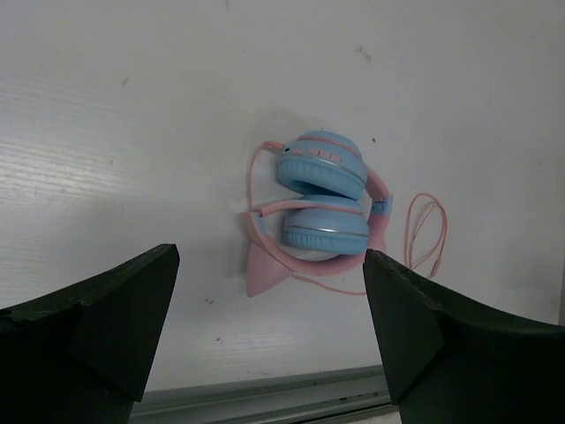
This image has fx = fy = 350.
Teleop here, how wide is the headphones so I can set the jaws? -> approx. 16 cm
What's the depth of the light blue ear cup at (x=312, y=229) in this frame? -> approx. 32 cm
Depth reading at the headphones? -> approx. 31 cm
